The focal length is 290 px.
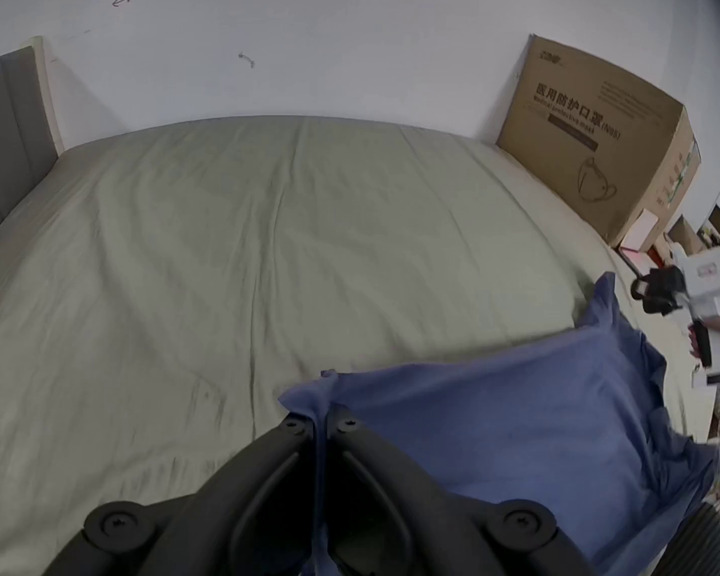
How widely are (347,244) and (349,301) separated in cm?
8.8

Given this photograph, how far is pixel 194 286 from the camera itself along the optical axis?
0.25 metres

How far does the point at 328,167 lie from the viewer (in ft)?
1.58

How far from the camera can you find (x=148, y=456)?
0.470 ft

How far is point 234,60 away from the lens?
53.6cm

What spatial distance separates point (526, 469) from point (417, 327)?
16.8 centimetres

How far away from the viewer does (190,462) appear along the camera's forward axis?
0.15 metres

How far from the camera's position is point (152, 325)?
8.37 inches

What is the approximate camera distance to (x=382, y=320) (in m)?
0.27

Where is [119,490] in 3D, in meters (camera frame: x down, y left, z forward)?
(0.148, 0.165, 0.118)

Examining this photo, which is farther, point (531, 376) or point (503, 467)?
point (531, 376)

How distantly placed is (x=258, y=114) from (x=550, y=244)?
2.578 ft

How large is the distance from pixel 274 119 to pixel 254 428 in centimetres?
73.1

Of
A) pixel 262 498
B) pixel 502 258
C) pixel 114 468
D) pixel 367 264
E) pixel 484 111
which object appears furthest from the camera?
pixel 484 111

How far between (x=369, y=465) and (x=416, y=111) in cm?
99.1

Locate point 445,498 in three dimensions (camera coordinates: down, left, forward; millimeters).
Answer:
(48, -21, 53)

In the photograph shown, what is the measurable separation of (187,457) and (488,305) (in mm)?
336

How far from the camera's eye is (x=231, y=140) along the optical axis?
1.689ft

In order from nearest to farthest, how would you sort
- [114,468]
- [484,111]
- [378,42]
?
[114,468], [378,42], [484,111]

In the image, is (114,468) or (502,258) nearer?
(114,468)

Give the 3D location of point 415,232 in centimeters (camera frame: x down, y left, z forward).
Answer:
(-7.6, -7.8, 38.9)

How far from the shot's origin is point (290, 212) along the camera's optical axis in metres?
0.36

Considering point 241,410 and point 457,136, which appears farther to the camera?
point 457,136
